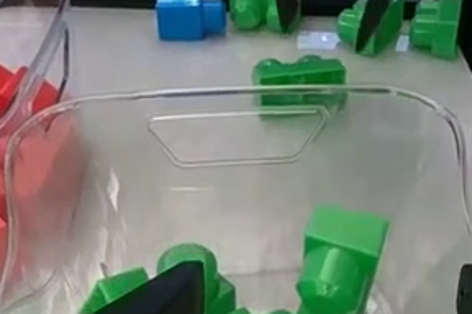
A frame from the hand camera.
Width of the stray green block at (435, 22) please. Report lengths in millimeters. Number only.
38

Quick one: depth of the stray green block at (435, 22)? Report lengths in millimeters. Number only.
447

What's the depth of the blue block at (190, 17) in this frame? Report lengths in millimeters. Number only.
453

Please compute the straight-line distance between the blue block at (190, 17) and the stray green block at (435, 22). Report lengths in millimeters. Number only.
207

